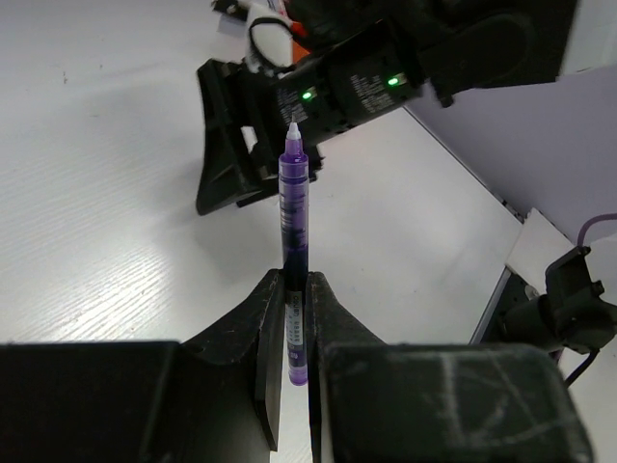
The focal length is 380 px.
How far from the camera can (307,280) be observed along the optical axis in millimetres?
138

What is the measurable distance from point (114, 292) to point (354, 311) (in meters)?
0.225

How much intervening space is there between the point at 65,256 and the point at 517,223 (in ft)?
2.077

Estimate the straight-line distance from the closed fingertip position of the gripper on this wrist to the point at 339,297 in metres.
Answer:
0.251

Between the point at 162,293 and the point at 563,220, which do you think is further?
the point at 563,220

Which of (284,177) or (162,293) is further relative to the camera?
(162,293)

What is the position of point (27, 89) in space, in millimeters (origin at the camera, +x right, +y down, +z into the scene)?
(-274, -143, 360)

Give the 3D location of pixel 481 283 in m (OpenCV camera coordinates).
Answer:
(0.229, 0.062, 0.505)

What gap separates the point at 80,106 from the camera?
1.235 feet

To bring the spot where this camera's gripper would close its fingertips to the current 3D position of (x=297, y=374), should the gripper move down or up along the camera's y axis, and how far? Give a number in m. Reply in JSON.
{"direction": "down", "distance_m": 0.048}

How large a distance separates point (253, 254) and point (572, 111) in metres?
0.536

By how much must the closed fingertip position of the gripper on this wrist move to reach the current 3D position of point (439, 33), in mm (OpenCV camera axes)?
(75, -126, 53)

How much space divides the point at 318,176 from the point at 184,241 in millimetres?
196

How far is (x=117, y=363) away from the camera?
32mm

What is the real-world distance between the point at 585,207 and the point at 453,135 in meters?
0.249

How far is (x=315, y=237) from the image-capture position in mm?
421

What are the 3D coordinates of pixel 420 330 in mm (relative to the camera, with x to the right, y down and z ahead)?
(121, 103, 417)

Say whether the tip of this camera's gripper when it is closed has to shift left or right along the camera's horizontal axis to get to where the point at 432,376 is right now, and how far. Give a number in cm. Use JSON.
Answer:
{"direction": "right", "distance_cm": 1.6}

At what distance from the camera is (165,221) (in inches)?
13.86

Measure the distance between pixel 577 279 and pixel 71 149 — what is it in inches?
19.95

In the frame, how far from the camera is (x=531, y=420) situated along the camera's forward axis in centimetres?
3.0

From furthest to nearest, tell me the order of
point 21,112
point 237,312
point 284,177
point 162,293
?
point 21,112 > point 162,293 > point 284,177 > point 237,312

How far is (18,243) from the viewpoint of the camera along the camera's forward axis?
0.289 metres

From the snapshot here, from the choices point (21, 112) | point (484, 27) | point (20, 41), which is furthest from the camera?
point (20, 41)

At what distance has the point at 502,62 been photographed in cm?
20.0

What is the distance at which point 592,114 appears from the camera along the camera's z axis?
0.556 m
